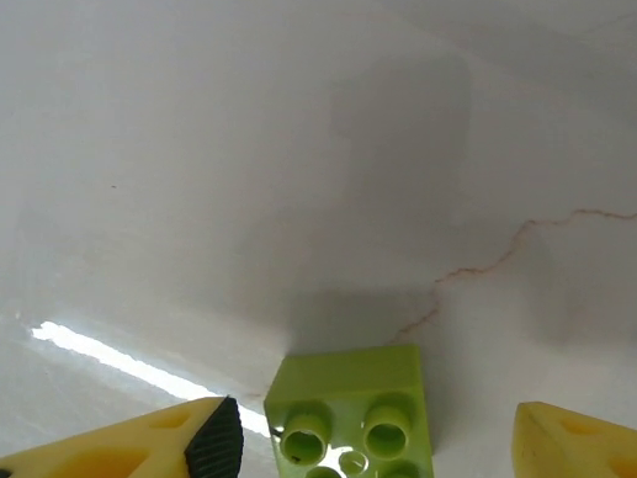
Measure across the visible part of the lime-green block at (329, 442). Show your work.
Real size ~ 3.1 cm
Endpoints: (274, 449), (427, 432)
Size in pixels = sqrt((427 - 274)**2 + (449 - 432)**2) = 154 px
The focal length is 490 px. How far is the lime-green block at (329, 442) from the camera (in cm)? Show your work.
Depth = focal length * real size / size in pixels = 490 * 3.1 / 154 = 9.9 cm
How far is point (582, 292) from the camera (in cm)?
10.6
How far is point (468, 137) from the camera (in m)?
0.099
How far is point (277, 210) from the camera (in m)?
0.105
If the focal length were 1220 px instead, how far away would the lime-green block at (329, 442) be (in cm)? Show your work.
Depth = focal length * real size / size in pixels = 1220 * 3.1 / 154 = 24.6 cm
